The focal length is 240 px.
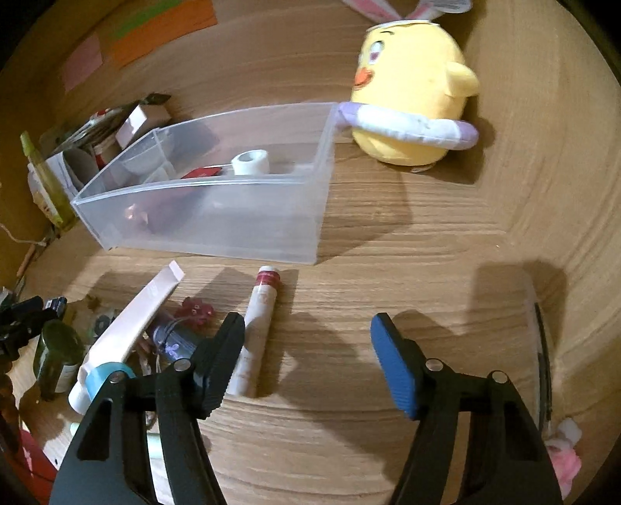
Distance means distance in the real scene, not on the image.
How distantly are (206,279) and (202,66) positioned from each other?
331 millimetres

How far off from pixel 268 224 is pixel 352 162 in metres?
0.171

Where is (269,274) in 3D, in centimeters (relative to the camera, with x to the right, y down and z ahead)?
(-2.4, 1.1, 15.5)

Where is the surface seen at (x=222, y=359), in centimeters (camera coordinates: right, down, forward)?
(-3.2, 3.9, 8.2)

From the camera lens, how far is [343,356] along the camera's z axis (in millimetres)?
126

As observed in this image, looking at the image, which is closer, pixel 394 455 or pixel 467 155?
pixel 394 455

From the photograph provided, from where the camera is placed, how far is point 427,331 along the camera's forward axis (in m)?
0.128

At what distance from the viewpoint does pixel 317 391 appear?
11.4 centimetres

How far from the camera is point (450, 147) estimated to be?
160mm

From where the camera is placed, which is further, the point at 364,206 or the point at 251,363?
the point at 364,206

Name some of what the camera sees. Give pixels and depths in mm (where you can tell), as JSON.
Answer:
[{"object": "red cap", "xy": [268, 278], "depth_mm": 152}, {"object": "clear plastic bin", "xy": [217, 222]}, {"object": "white tape roll", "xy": [250, 163], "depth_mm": 234}, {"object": "yellow plush chick", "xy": [411, 89], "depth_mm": 155}]

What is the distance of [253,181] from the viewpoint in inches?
4.60

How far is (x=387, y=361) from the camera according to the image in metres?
0.090

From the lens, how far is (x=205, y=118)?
234 millimetres

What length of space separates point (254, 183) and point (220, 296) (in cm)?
8.5

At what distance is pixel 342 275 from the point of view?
162mm

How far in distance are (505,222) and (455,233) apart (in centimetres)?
6.5

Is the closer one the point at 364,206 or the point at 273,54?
the point at 364,206
